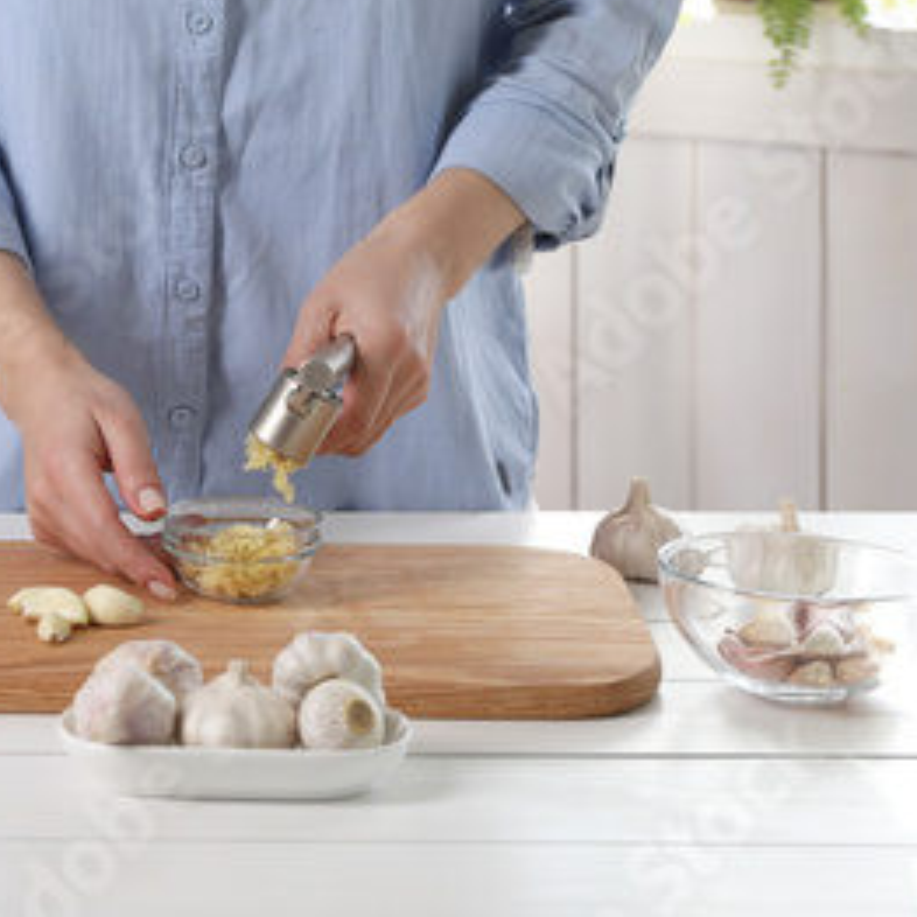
Question: Next, the distance between the metal garlic press seen at (306,404) and the glass bowl seen at (239,547).
Answer: Roughly 0.08 metres.

Question: Next, the distance between the spot at pixel (817,642) and the spot at pixel (642,5).
Answer: Roughly 0.44 metres.

Question: Next, the distance between the spot at pixel (75,425) and the spot at pixel (159,666).
Answer: Roughly 0.22 metres.

Question: What's the distance from my viewpoint to the metal garlic press seen at (306,404)?
Answer: 1.66 metres or so.

Question: Work out how far the spot at pixel (159,666) is from the camera's viewpoint.
Answer: 1.50 metres from the camera.

Question: Report the depth value at the glass bowl seen at (239,547).
Answer: 1.67 metres from the camera.

Question: When you look at this photo, can you tell me which of the two, the spot at pixel (642,5) or the spot at pixel (817,642), is positioned farther away from the camera that took it?
Answer: The spot at pixel (642,5) is further away.

Question: Say the depth of the spot at pixel (75,425).
Answer: It's about 1.70 metres away.

